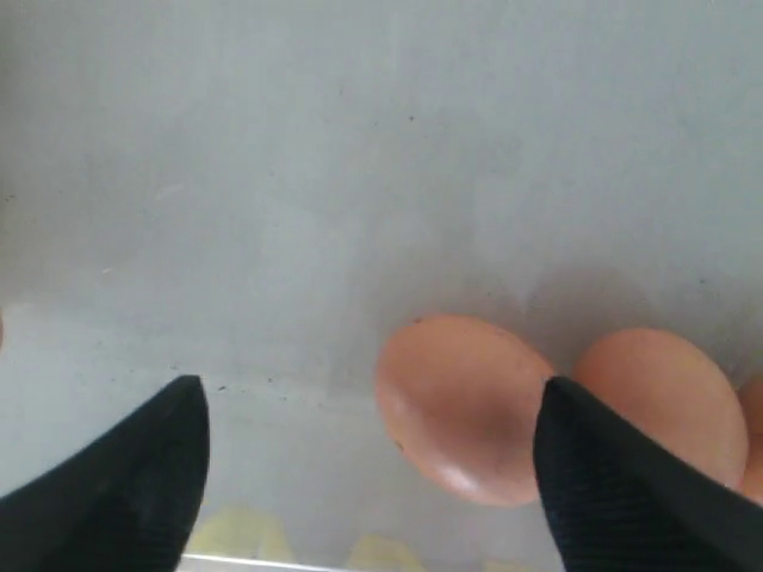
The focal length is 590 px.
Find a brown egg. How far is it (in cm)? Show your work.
Pixel: (459, 381)
Opposite edges: (449, 489), (471, 318)
Size in the image = √((471 − 449)² + (489 − 318)²) = 172 px
True size ≈ 4.1 cm
Distance from the camera = focal length × true size / size in the image = 590 × 4.1 / 172 = 14.1 cm
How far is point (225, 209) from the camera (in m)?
0.152
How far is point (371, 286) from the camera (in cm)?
16.4
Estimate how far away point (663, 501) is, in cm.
7.6
